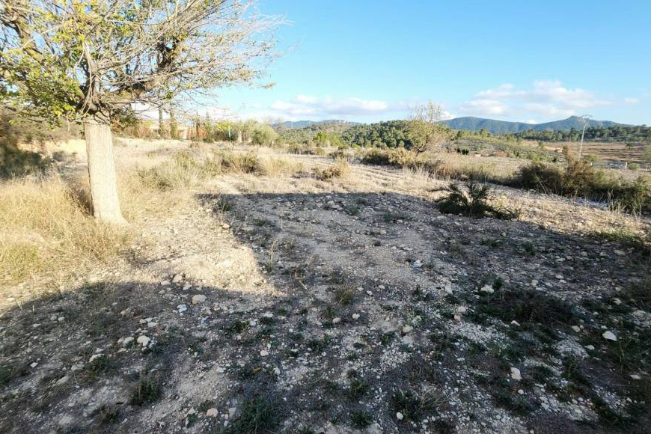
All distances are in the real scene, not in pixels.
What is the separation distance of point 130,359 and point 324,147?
22.5m

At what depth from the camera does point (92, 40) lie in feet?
11.6

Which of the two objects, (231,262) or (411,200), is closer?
(231,262)

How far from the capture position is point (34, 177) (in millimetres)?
6613

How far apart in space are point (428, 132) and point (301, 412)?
62.5ft

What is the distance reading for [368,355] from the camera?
101 inches

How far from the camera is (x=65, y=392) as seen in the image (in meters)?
2.13

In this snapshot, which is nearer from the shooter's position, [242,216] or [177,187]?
[242,216]

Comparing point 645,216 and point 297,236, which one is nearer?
point 297,236

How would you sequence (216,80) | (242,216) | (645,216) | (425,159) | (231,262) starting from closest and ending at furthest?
1. (231,262)
2. (216,80)
3. (242,216)
4. (645,216)
5. (425,159)

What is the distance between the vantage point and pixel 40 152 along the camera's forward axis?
11157mm

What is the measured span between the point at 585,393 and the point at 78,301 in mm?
4736

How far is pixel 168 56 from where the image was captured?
477 centimetres

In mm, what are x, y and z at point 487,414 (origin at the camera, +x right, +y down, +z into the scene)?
(1105, 1347, 2056)

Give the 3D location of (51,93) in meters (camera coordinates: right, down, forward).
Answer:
(-3.43, -1.55, 3.65)

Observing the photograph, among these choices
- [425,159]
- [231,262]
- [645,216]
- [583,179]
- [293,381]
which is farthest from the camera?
[425,159]

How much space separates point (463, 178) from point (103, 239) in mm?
11138

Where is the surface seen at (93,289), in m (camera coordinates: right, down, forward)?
(-2.70, 0.84, 3.41)

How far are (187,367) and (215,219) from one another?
3816 millimetres

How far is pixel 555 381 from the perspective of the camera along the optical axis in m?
2.32

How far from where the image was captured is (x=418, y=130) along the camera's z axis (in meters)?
19.0

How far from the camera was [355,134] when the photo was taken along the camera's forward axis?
51671 millimetres

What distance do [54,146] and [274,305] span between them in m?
14.8
